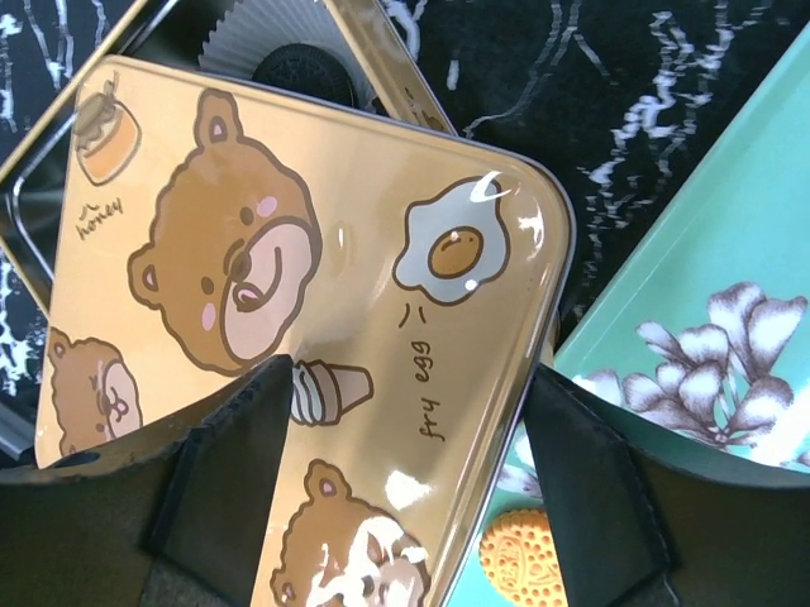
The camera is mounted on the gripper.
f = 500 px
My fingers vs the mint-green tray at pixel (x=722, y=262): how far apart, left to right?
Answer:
11.0 centimeters right
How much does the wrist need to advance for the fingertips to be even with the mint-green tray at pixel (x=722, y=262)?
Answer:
Approx. 4.1 centimeters
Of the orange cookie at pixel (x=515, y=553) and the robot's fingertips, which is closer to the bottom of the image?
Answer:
The orange cookie at pixel (x=515, y=553)
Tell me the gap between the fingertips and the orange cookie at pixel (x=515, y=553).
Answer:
Approx. 12.5 centimeters
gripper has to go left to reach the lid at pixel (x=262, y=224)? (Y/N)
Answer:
Y
